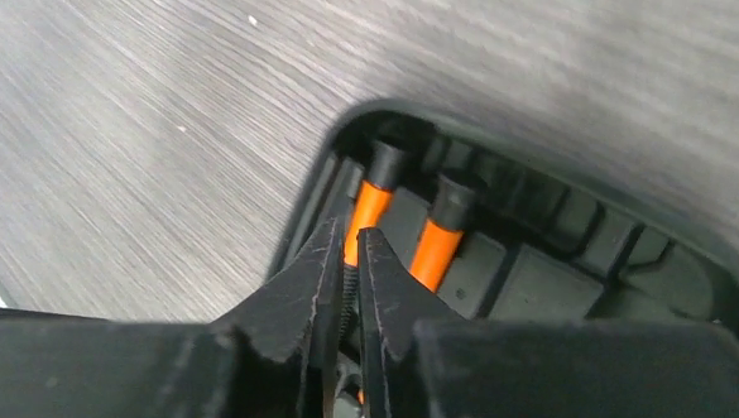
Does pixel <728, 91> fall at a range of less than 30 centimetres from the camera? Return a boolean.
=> true
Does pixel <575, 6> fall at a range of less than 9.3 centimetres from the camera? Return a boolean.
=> false
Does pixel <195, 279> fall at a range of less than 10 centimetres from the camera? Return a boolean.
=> false
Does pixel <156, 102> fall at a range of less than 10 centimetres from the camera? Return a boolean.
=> false
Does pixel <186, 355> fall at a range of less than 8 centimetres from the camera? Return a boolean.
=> true
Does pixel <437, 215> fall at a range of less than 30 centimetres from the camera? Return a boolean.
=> true
